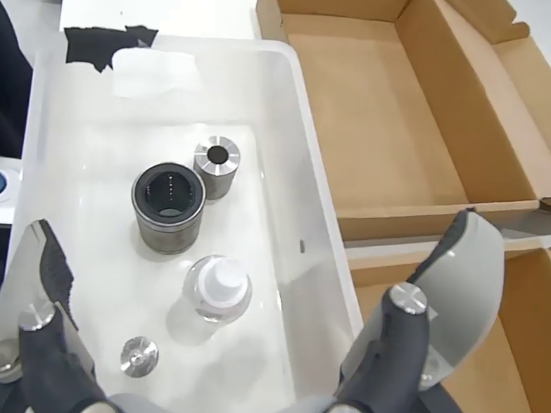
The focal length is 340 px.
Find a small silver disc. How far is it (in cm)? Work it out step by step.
Pixel: (138, 355)
Opposite edges: (140, 336), (140, 377)
Span in the image = 377 - 336 = 41 px
Actual span: about 2.5 cm
Depth = focal length * actual span / span in the image = 340 * 2.5 / 41 = 20.7 cm
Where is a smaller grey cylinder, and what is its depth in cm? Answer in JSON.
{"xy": [217, 166], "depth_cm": 27.5}
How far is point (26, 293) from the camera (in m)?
0.089
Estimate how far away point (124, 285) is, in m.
0.274
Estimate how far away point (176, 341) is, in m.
0.265
